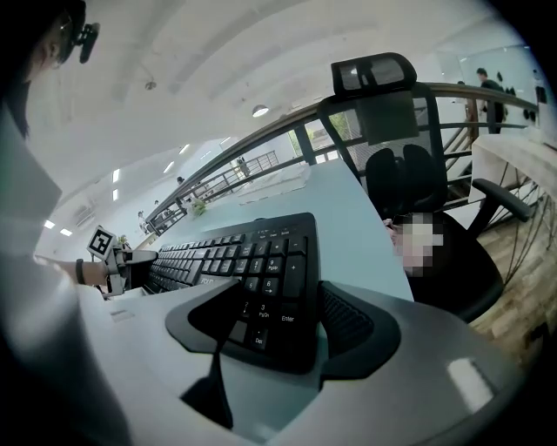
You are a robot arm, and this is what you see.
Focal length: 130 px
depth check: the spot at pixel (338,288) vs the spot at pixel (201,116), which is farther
spot at pixel (201,116)
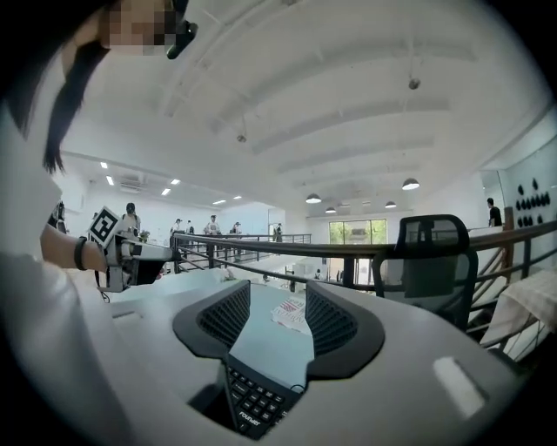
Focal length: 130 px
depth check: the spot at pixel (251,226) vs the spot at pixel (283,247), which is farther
spot at pixel (251,226)
